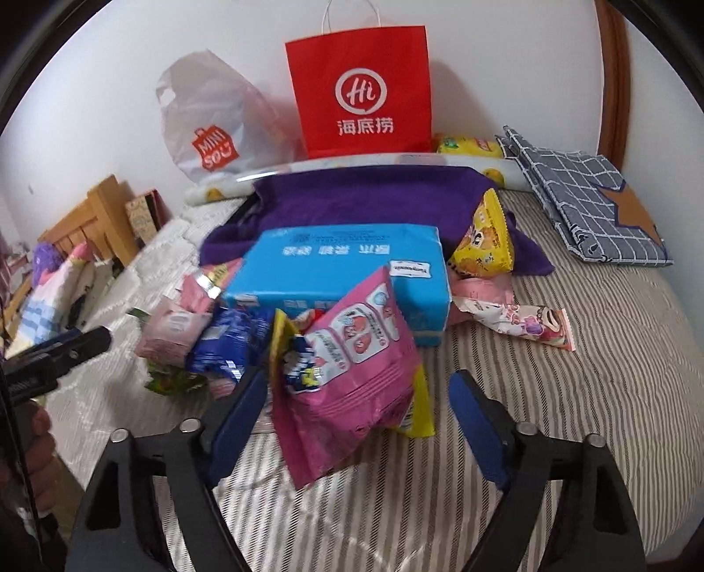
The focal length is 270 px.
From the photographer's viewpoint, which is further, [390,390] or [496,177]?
[496,177]

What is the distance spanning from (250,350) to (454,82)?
58.4 cm

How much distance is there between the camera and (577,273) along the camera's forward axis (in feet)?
0.753

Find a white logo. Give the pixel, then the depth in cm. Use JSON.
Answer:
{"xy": [361, 92], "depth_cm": 34.2}

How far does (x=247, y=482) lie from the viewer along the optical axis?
0.134 metres

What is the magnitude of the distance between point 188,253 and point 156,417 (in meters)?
0.252

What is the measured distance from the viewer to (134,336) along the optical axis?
0.233 metres

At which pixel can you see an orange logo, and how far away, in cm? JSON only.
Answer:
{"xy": [215, 148], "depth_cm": 39.8}

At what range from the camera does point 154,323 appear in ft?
0.533

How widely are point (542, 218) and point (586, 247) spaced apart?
0.345ft

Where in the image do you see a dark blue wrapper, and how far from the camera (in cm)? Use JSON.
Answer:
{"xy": [224, 347], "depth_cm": 13.7}

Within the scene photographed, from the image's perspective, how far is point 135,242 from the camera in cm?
68.3

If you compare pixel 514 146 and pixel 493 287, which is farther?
pixel 514 146

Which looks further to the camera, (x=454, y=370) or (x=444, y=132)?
(x=444, y=132)

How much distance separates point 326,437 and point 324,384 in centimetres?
2.8

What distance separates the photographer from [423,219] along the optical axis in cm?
30.7

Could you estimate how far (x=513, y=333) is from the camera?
168 mm

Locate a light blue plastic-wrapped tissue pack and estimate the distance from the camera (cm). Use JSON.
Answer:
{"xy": [339, 268], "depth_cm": 17.6}

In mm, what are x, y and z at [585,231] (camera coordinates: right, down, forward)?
(276, -82, 233)

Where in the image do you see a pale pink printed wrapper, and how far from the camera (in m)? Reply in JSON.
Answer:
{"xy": [519, 317], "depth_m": 0.166}

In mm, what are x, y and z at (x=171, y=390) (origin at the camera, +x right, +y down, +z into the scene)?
(-145, 71, 167)

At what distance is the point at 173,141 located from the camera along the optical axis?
37.7 cm

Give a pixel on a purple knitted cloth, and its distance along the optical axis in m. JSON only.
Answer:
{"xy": [352, 193], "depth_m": 0.375}
